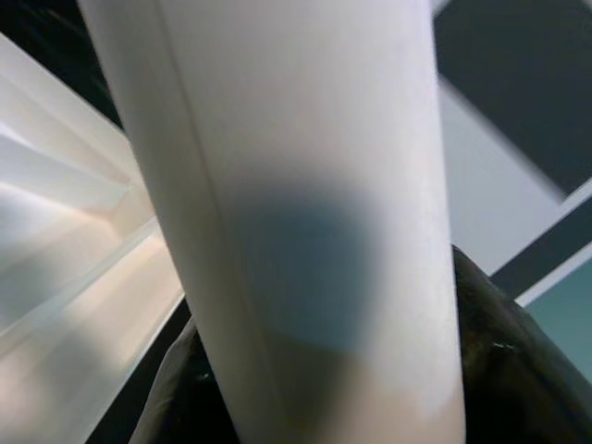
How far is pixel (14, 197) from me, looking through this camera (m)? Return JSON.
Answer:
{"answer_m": 0.207}
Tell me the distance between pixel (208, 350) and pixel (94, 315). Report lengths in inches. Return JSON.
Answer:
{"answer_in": 6.4}
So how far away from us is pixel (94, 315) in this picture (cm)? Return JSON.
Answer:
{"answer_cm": 19.2}
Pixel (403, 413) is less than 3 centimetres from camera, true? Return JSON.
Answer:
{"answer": false}
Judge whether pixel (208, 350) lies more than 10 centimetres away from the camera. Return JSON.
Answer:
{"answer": false}
